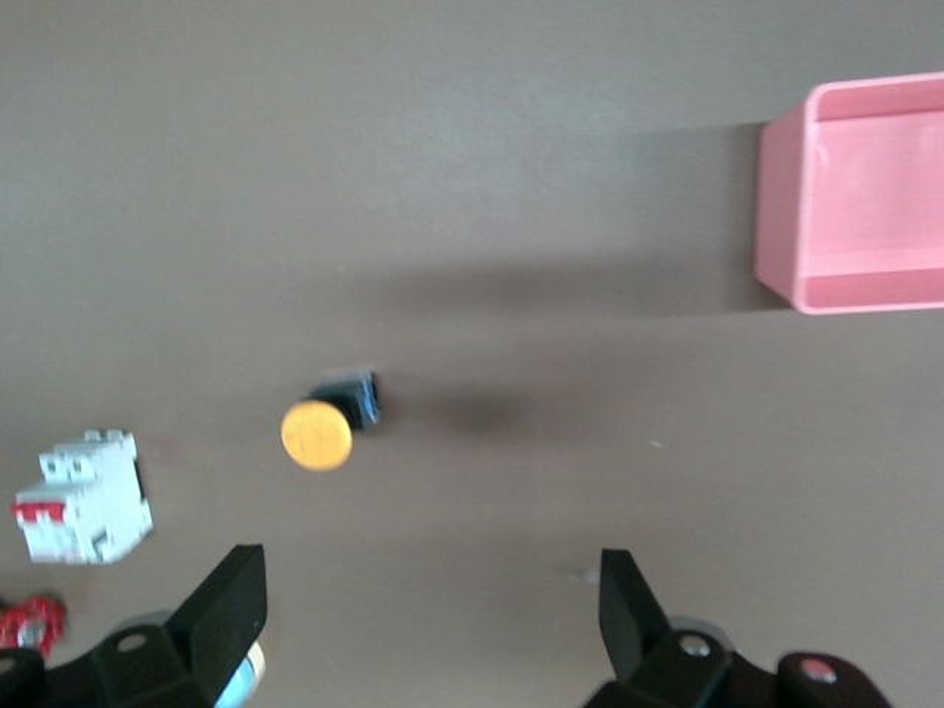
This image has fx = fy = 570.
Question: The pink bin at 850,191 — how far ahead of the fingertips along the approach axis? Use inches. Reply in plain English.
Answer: Only counting the approach direction, the pink bin at 850,191 is forward of the fingertip plane by 7.4 inches.

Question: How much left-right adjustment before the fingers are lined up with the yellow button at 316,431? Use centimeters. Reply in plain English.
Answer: In the left-right direction, the yellow button at 316,431 is displaced from the claw by 7.5 centimeters to the left.

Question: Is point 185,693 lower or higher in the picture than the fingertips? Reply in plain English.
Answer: In the picture, point 185,693 appears lower than the fingertips.

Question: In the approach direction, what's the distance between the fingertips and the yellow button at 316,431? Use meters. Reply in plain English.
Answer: The fingertips would come level with the yellow button at 316,431 after a forward move of 0.149 meters.

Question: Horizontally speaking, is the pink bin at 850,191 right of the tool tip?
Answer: Yes

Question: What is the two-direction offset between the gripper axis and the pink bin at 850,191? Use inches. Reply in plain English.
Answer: In the gripper's own frame, pointing the fingers straight at the pink bin at 850,191 calls for a shift of 9.3 inches to the right and 5.4 inches up.

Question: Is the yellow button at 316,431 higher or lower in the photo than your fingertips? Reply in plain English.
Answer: In the photo, the yellow button at 316,431 appears higher than the fingertips.

